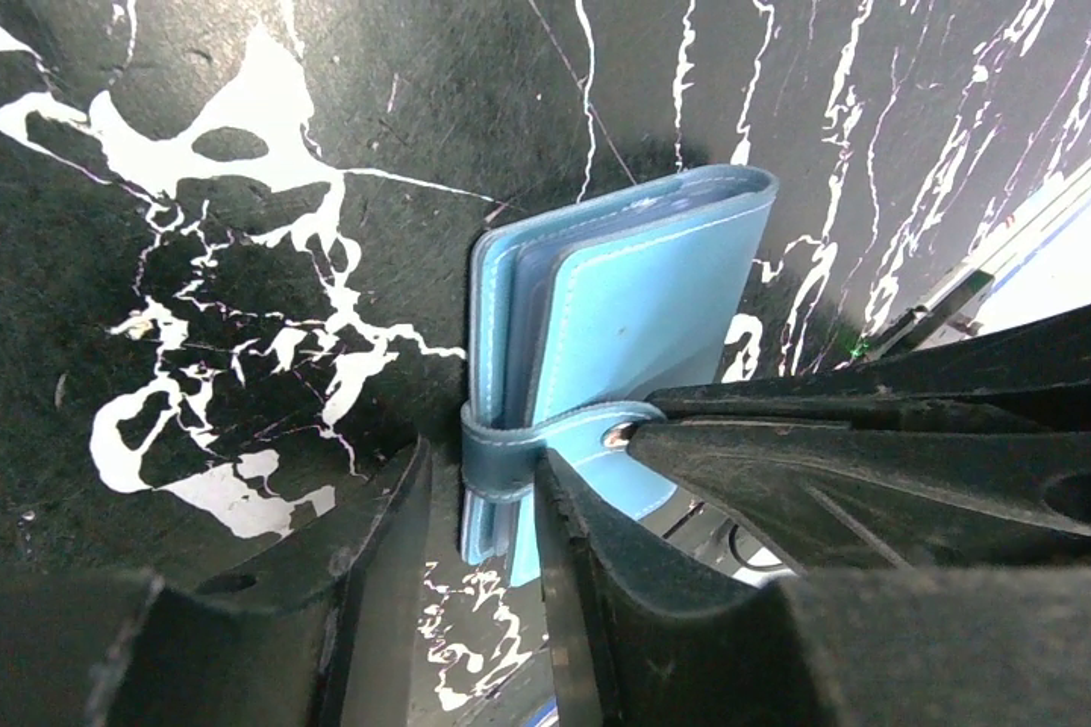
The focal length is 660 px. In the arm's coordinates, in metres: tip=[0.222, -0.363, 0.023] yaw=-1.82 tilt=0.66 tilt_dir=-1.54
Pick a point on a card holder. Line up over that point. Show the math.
Card holder: at (608, 279)
Spot straight below the gripper: (476, 447)
Error right in the image ≈ 0.024 m
Error up in the image ≈ 0.041 m
Image right, in the arm's axes = (cos(yaw), sin(yaw)) = (cos(-1.82), sin(-1.82)) = (-0.247, -0.969)
Image up, in the arm's axes = (-sin(yaw), cos(yaw)) = (0.969, -0.247)
Move = error right × image right + error up × image up = 0.024 × (-0.247, -0.969) + 0.041 × (0.969, -0.247) = (0.034, -0.033) m
New position = tip + move = (0.222, -0.363) + (0.034, -0.033) = (0.256, -0.396) m
Distance to move = √(0.034² + (-0.033)²) = 0.047 m
Lined up to begin with (within 0.02 m)? 0.047 ≥ 0.02, so no
